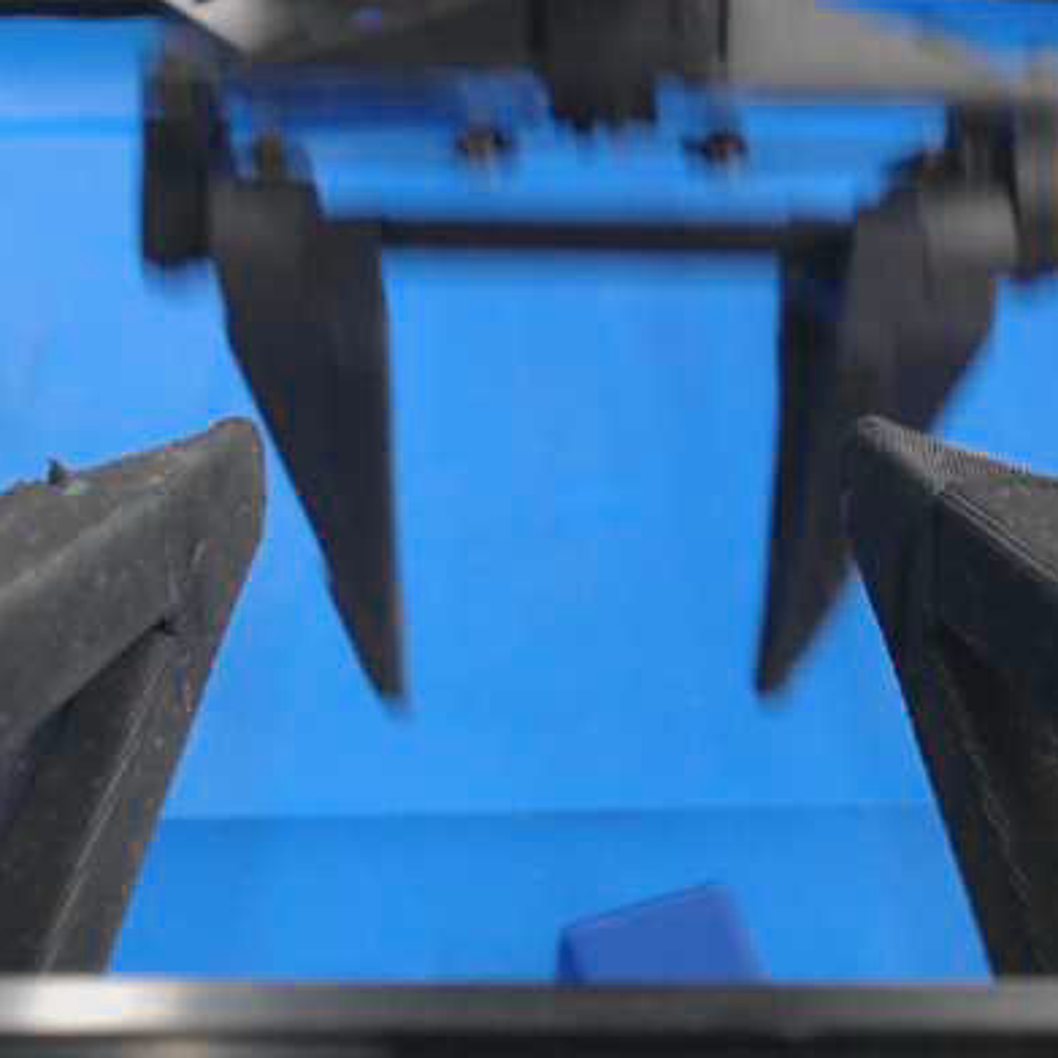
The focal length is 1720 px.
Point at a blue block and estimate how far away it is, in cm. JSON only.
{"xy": [691, 934], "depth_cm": 35.9}
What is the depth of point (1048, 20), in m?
0.61
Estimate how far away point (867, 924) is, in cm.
40.6
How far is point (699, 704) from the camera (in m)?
0.44
